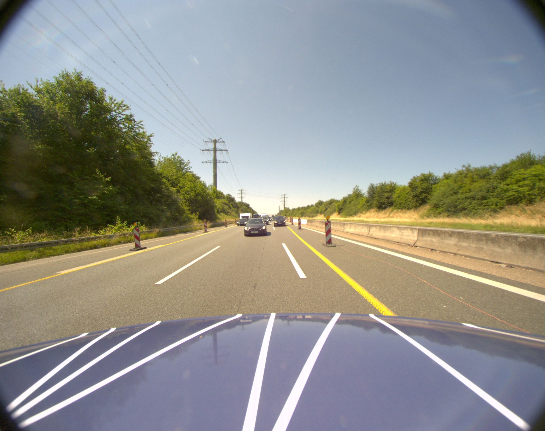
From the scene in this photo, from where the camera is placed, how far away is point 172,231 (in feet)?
67.2

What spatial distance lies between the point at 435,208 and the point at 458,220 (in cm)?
836

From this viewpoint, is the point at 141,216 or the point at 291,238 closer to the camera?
the point at 291,238

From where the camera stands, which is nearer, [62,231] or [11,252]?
[11,252]

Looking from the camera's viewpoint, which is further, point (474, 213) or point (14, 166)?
point (474, 213)

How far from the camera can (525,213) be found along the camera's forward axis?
2111 centimetres

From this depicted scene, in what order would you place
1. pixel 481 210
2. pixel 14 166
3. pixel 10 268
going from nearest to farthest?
pixel 10 268
pixel 14 166
pixel 481 210

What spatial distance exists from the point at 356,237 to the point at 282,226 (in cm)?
1555

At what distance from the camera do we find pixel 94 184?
1800cm

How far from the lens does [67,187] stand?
49.4 ft

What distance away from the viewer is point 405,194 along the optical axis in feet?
142

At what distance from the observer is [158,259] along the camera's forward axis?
8249 millimetres

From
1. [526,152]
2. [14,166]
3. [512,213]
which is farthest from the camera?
[526,152]

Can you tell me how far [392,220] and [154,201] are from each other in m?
40.5

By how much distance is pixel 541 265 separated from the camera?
453cm

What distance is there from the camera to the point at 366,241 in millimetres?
11397

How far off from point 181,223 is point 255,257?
22.5 metres

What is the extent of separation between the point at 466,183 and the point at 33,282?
1744 inches

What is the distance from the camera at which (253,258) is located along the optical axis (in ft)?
25.4

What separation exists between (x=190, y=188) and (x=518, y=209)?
45064 mm

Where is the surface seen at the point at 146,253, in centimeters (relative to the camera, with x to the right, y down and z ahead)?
(-650, 185, 980)

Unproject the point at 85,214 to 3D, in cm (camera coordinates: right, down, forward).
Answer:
(-1494, -25, 1517)

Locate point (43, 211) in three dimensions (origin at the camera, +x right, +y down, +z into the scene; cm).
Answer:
(-1625, -45, 1352)
